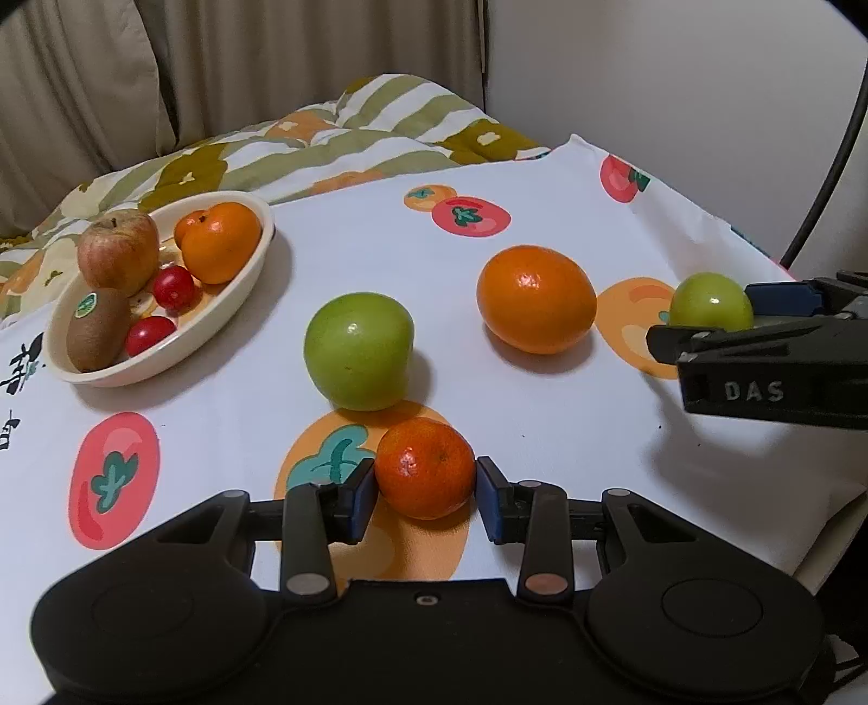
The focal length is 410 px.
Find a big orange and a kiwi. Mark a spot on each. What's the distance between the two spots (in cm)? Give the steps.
Big orange: pixel (535, 297), depth ≈ 17.6 cm
Kiwi: pixel (101, 321), depth ≈ 18.8 cm
Gap in the image plane ≈ 24.9 cm
Depth gap = 18.8 − 17.6 = 1.2 cm
Total distance = √(gap in the image plane² + depth gap²) = √(24.9² + 1.2²) = 24.9 cm
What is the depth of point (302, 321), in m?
0.228
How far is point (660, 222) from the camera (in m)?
0.254
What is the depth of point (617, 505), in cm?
9.0
